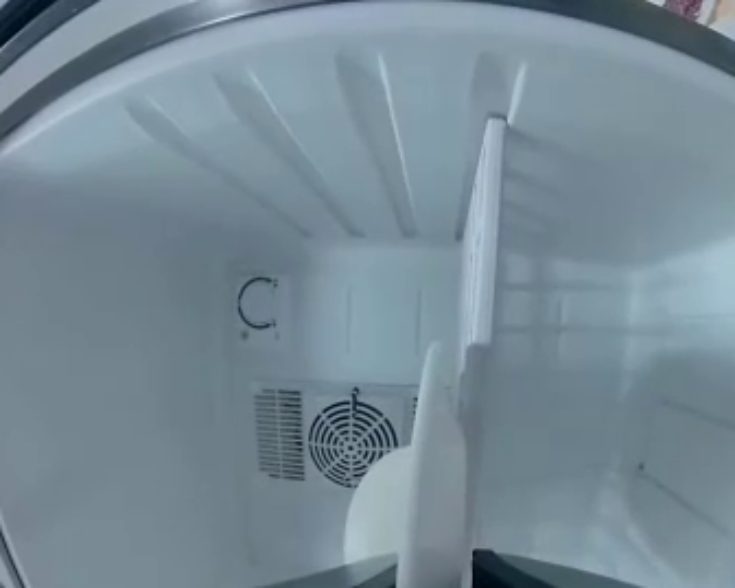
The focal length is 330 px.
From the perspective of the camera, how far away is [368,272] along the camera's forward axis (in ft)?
0.928

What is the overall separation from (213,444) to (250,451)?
0.115 feet

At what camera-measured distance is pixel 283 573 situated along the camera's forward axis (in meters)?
0.272

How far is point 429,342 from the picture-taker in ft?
0.874

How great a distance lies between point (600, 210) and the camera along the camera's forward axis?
0.505 feet

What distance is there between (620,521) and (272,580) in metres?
0.365

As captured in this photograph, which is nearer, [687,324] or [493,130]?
[493,130]

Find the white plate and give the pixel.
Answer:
(375,516)

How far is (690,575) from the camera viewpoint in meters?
0.092

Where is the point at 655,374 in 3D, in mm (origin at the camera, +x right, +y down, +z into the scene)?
(220, 50, 190)

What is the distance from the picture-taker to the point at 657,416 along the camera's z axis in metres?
0.177

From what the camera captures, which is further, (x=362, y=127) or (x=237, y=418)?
(x=237, y=418)

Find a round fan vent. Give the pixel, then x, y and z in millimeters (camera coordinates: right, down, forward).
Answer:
[342,436], at (-25, 119, 268)

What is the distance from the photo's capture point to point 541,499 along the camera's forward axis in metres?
0.227

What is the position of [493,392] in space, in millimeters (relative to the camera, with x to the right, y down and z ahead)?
(103, 79, 251)

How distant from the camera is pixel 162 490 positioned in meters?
0.216

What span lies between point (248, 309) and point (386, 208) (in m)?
0.164

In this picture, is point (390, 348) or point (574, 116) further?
point (390, 348)
